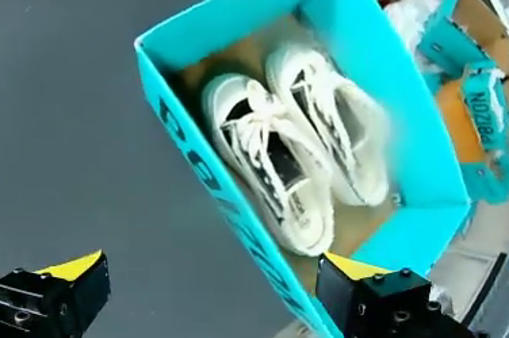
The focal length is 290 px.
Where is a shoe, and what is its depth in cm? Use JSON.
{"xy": [263, 162], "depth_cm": 29.6}
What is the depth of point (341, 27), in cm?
34.8
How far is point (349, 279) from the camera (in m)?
0.08
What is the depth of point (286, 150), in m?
0.34
